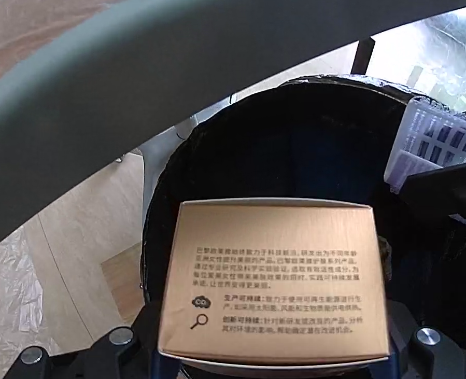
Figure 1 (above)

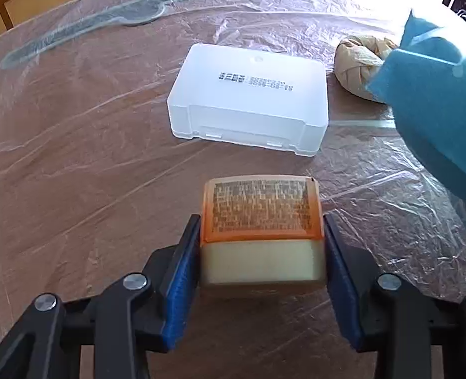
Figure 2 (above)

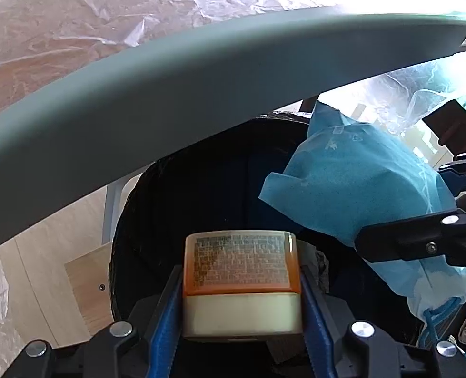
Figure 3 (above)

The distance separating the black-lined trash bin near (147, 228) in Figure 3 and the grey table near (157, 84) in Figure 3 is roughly 5.5in.
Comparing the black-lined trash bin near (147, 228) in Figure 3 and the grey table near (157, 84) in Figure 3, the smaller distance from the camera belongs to the grey table.
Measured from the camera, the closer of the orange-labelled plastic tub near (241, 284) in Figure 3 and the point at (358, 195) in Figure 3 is the orange-labelled plastic tub near (241, 284) in Figure 3.
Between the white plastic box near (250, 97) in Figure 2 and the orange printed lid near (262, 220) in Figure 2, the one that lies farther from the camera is the white plastic box.
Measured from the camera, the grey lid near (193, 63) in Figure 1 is 2.8in away.
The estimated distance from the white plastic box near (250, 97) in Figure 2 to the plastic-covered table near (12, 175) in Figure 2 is 5.8in.
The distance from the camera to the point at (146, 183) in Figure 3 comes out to 7.7in.
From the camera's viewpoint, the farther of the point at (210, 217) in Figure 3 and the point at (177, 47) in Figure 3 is the point at (210, 217) in Figure 3.
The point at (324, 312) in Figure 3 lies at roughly 3.2in from the camera.
